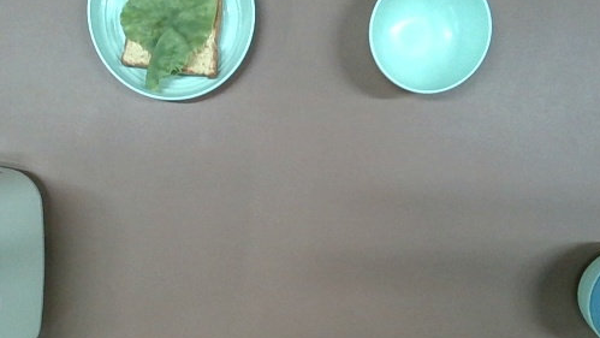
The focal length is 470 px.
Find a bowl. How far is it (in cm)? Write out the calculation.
Position in the image: (432, 18)
Endpoints: (369, 30), (491, 30)
Size in the image = 491 - 369 = 122 px
True size ≈ 13.3 cm
Depth = focal length · true size / size in the image = 470 · 13.3 / 122 = 51.2 cm
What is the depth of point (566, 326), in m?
0.618
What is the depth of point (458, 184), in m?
0.592
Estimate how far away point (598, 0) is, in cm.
55.0
